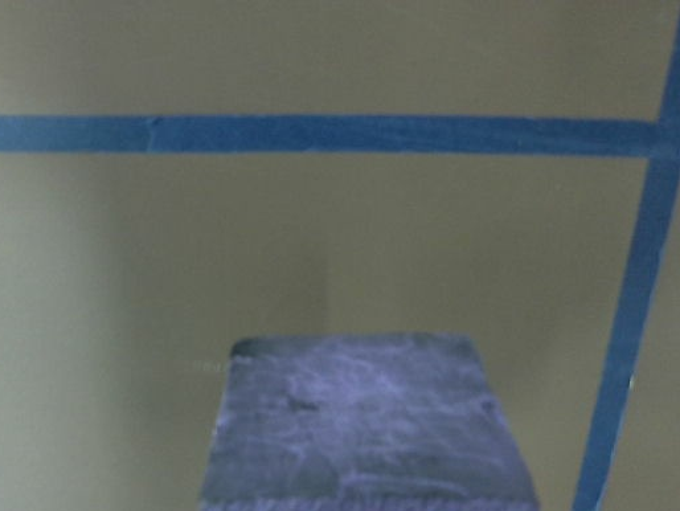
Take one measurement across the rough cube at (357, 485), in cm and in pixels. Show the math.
Actual size ≈ 5.6 cm
Opposite edges: (203, 485), (532, 485)
Size in pixels = 532 − 203 = 329 px
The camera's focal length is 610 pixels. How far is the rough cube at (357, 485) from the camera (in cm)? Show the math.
Distance from the camera = focal length × actual size ÷ size in pixels = 610 × 5.6 ÷ 329 = 10.4 cm
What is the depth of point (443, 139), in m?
0.168
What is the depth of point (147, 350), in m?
0.196
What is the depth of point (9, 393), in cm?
20.3
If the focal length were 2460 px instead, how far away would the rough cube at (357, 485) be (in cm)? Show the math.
Distance from the camera = focal length × actual size ÷ size in pixels = 2460 × 5.6 ÷ 329 = 41.9 cm
